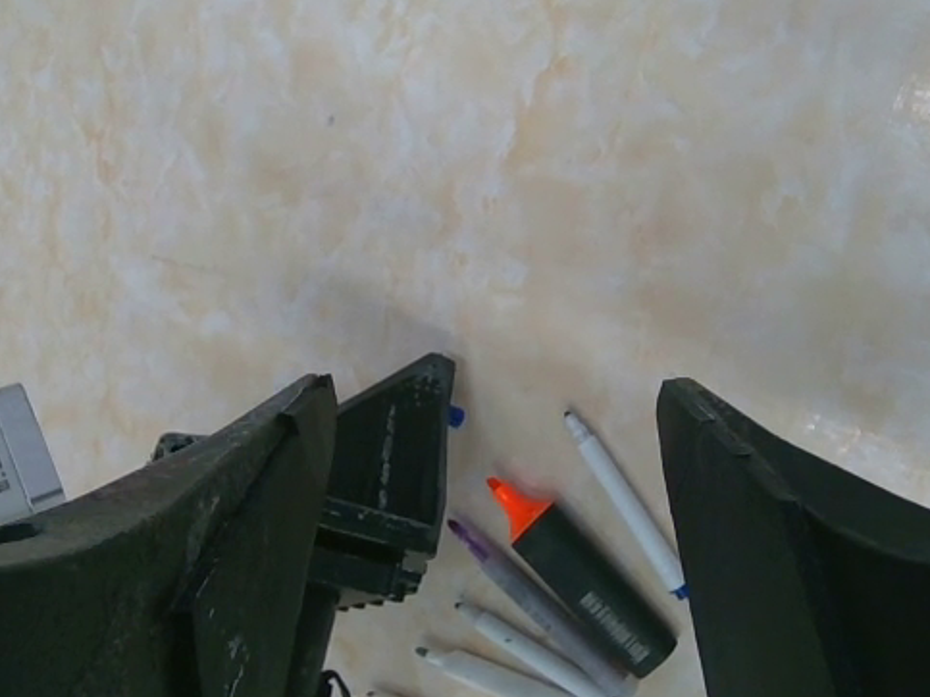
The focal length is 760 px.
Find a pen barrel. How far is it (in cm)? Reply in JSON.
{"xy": [620, 620], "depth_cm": 29.7}
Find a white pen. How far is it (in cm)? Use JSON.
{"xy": [526, 649], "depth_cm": 32.6}
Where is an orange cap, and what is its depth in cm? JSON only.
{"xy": [522, 509], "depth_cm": 31.5}
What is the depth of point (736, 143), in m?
0.273
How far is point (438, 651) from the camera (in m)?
0.357
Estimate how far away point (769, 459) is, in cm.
10.8
